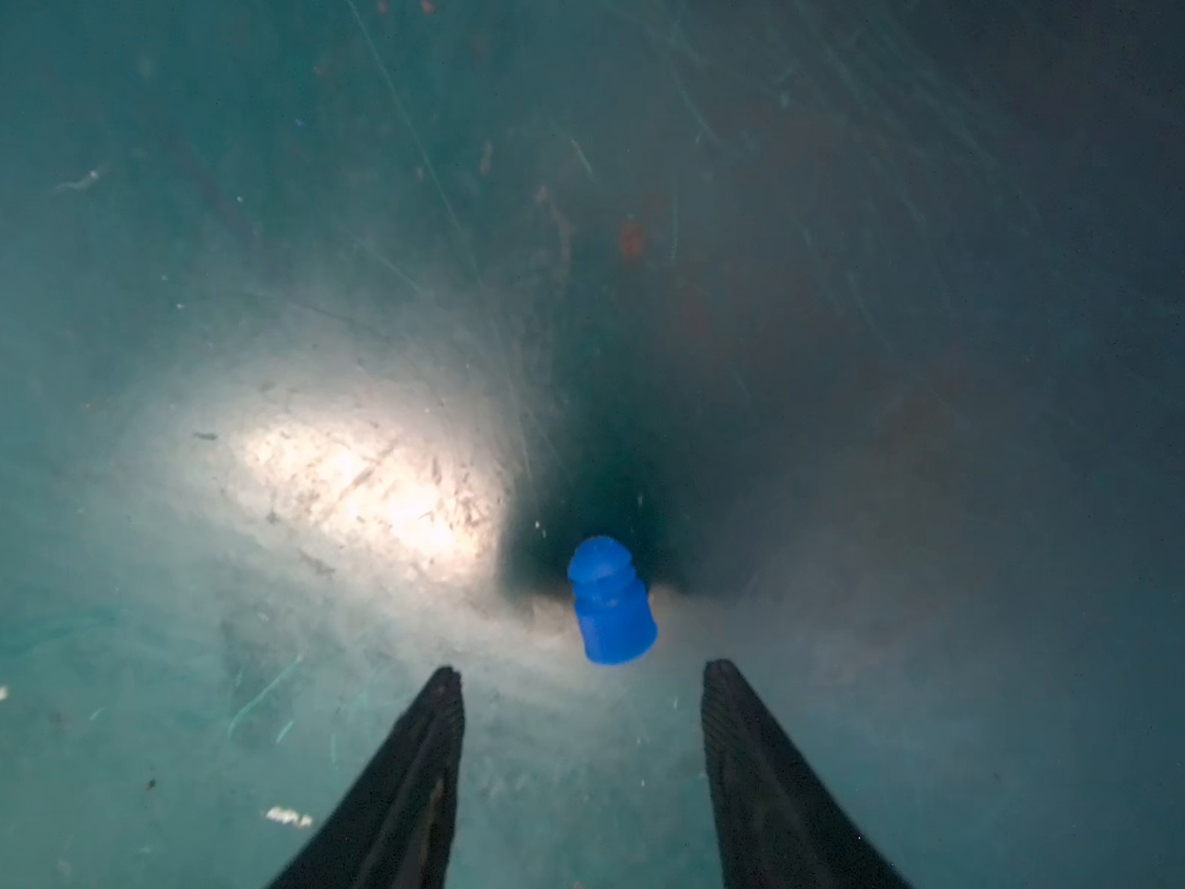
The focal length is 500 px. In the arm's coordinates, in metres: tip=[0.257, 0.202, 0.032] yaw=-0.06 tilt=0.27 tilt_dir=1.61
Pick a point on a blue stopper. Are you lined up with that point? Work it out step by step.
Blue stopper: pixel (618, 627)
Spot straight below the gripper: (577, 626)
Gap right in the image ≈ 0.009 m
Gap up in the image ≈ 0.009 m
Image right, in the arm's axes = (cos(yaw), sin(yaw)) = (cos(-0.06), sin(-0.06)) = (0.998, -0.060)
Image up, in the arm's axes = (-sin(yaw), cos(yaw)) = (0.060, 0.998)
Move = gap right × image right + gap up × image up = 0.009 × (0.998, -0.060) + 0.009 × (0.060, 0.998) = (0.010, 0.008) m
Goal = tip + move = (0.257, 0.202) + (0.010, 0.008) = (0.267, 0.210) m
Distance to move = √(0.010² + 0.008²) = 0.013 m
Lined up (within 0.02 m)? 0.013 < 0.02, so yes
